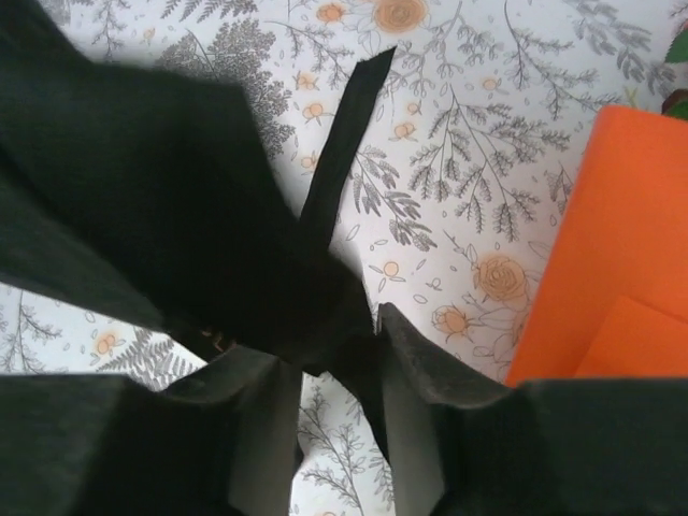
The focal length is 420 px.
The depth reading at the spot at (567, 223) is 17.9 cm.
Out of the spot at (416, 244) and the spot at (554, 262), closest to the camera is the spot at (554, 262).
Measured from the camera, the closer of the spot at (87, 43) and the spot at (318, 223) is the spot at (318, 223).
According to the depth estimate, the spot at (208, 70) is 34.1 cm from the camera.
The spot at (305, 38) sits 33.5 cm from the camera.
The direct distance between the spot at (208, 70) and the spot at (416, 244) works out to 22.6 cm.
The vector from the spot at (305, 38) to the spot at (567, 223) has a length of 25.6 cm.
